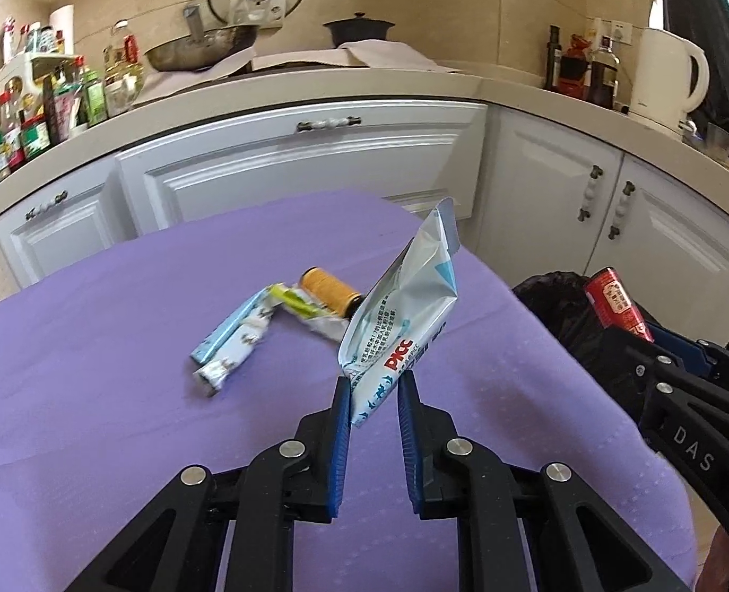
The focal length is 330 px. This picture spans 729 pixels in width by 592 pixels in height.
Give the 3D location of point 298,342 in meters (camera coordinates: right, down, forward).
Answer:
(-0.046, 0.032, 0.224)

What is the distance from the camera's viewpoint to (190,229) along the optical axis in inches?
14.02

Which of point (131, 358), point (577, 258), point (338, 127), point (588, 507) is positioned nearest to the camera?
point (588, 507)

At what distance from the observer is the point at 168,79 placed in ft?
1.68

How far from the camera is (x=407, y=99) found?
1.951 feet

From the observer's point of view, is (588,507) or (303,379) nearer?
(588,507)

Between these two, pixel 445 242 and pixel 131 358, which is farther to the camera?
pixel 131 358

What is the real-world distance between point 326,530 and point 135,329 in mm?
226

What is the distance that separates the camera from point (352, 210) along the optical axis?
385mm

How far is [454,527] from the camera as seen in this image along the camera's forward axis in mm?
125

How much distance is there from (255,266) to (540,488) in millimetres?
290

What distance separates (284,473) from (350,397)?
46mm

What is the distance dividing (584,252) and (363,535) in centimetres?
65.9

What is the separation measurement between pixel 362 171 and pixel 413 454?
0.62m

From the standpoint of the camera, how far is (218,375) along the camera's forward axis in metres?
0.18

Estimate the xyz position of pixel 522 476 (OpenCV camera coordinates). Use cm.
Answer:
(4.0, 4.6, 6.6)

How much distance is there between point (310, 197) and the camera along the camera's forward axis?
1.375ft

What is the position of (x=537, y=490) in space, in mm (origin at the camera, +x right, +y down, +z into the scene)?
(42, 47, 61)

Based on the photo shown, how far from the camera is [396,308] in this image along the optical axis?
0.427 ft

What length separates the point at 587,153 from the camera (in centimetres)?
47.1

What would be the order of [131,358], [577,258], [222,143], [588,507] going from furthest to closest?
1. [577,258]
2. [222,143]
3. [131,358]
4. [588,507]

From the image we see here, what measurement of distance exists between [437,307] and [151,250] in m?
0.35

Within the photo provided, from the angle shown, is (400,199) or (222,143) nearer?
(222,143)
